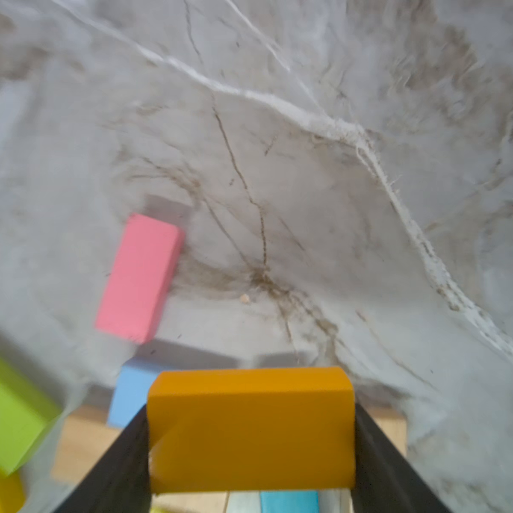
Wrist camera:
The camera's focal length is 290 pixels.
[request] The pink block @ (x=140, y=278) less wide than 2 centimetres?
[reply] no
[request] what is distance between the short orange-yellow block @ (x=250, y=429) and the pink block @ (x=140, y=278)
A rough figure will do.
[reply] around 10 centimetres
